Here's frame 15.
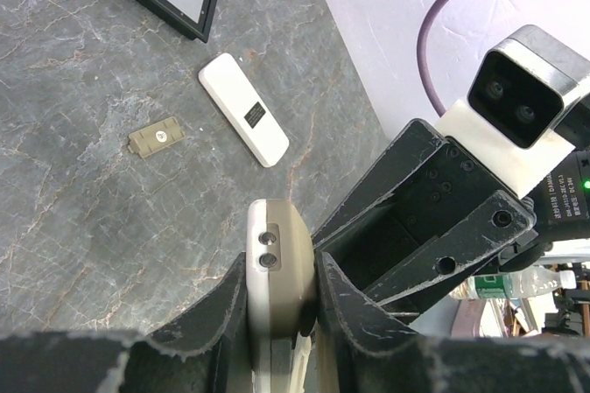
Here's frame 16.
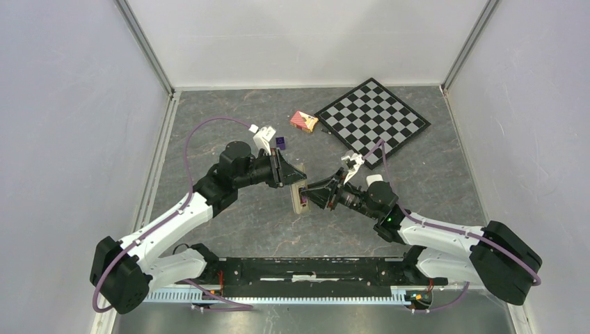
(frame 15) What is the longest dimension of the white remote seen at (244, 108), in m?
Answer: 0.136
